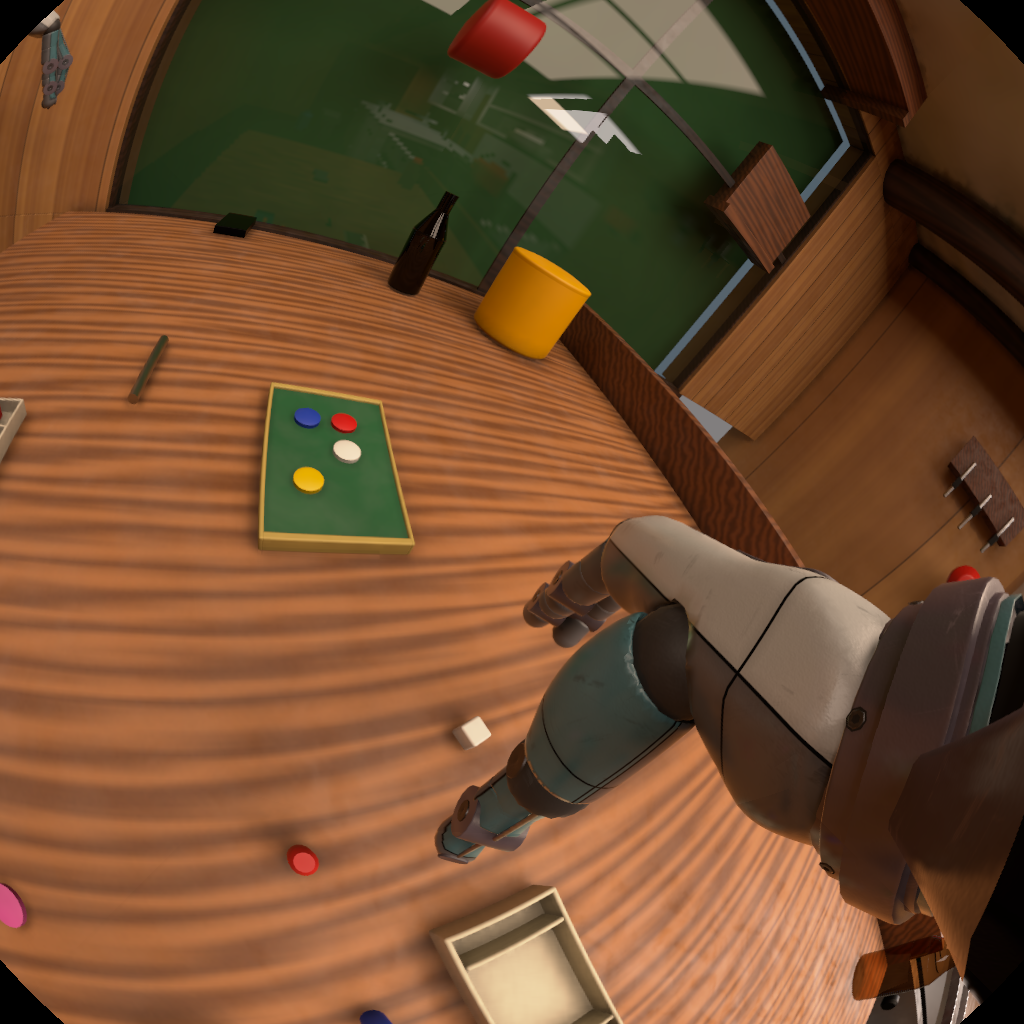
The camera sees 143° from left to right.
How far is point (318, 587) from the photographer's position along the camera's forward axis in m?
0.266

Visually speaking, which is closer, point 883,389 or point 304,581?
point 304,581

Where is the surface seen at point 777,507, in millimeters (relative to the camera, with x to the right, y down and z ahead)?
(1570, -27, 2076)

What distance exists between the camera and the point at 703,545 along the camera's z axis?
0.339 feet

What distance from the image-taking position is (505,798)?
0.368 ft

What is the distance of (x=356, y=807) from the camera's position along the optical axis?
18.3cm

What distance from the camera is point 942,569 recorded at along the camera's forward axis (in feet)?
4.069

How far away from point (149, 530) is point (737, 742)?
13.12 inches

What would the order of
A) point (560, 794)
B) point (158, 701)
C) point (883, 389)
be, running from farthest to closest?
point (883, 389) > point (158, 701) > point (560, 794)

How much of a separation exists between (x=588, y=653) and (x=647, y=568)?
0.031 metres

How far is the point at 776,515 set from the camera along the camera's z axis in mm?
2079

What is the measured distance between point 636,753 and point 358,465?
0.324 m

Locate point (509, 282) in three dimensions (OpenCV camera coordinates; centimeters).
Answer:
(-0.5, -43.3, 69.0)

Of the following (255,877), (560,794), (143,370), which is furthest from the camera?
(143,370)

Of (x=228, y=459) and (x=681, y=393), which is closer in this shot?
(x=228, y=459)

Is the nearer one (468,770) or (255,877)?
(255,877)

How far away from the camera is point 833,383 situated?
5.834 ft

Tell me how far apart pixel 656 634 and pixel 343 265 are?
863 millimetres

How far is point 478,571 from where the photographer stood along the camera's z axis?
36.0cm

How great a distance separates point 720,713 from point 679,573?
0.040 metres

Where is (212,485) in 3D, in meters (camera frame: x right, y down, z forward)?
(-0.234, -0.021, 0.261)

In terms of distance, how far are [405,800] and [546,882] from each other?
0.116m

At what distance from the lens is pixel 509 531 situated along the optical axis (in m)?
0.418
